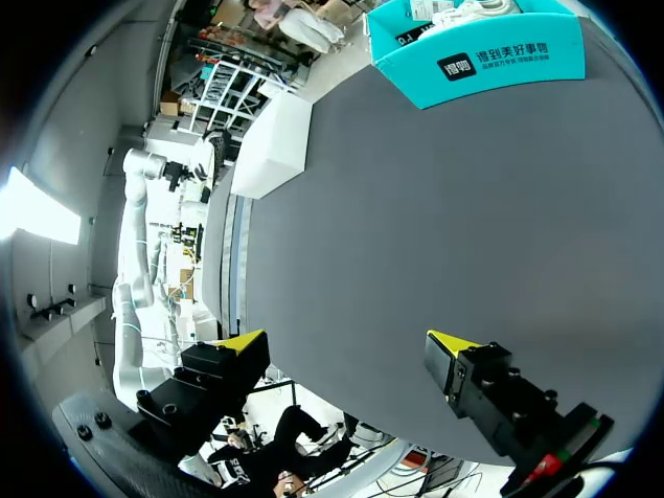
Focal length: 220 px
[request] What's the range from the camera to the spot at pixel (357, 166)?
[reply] 49.4 centimetres
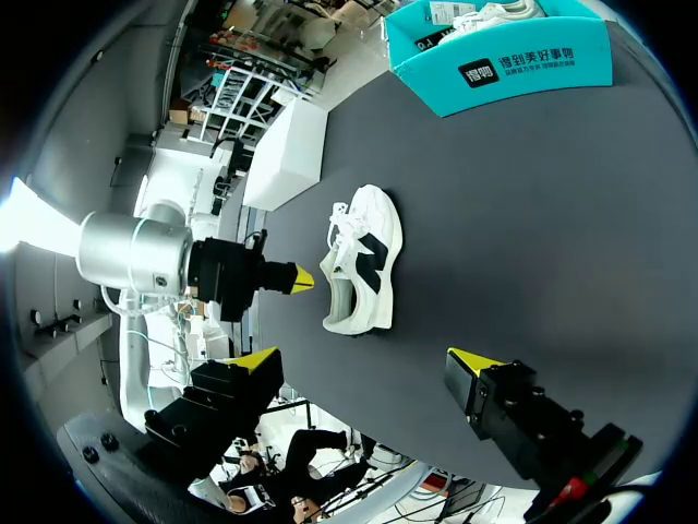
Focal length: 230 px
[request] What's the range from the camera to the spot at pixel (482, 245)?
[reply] 31.4 centimetres
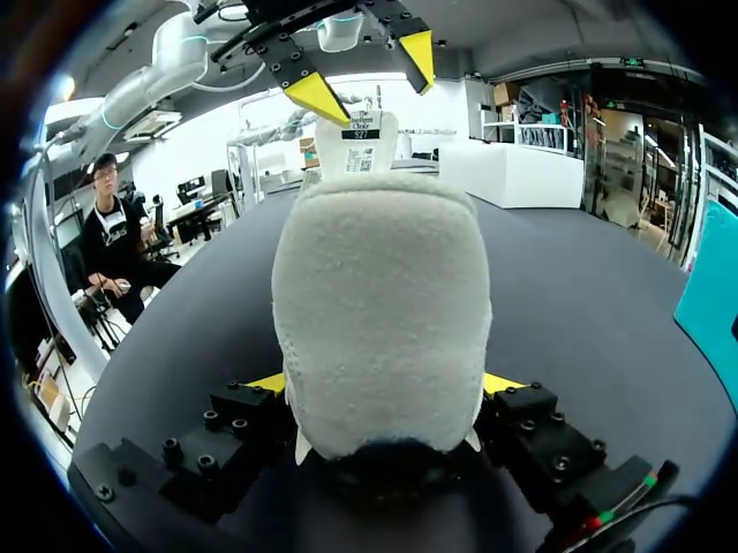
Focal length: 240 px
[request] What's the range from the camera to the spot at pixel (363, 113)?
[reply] 14.1 centimetres
